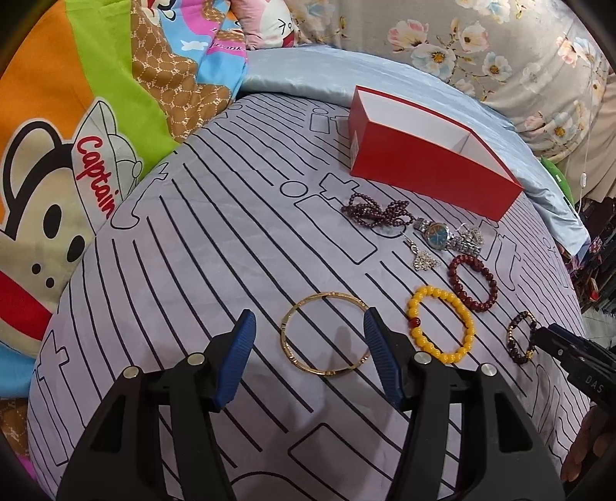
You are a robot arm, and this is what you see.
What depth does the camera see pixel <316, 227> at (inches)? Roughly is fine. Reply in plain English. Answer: In this image, the depth of pixel <316, 227> is roughly 7 in.
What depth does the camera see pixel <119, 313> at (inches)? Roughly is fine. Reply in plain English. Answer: In this image, the depth of pixel <119, 313> is roughly 5 in.
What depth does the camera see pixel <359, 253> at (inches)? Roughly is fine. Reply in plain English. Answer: In this image, the depth of pixel <359, 253> is roughly 7 in.
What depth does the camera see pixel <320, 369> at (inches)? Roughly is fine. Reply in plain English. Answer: In this image, the depth of pixel <320, 369> is roughly 5 in.
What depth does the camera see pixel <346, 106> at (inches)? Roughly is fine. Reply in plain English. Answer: In this image, the depth of pixel <346, 106> is roughly 15 in.
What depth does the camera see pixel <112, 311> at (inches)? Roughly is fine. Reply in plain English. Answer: In this image, the depth of pixel <112, 311> is roughly 5 in.
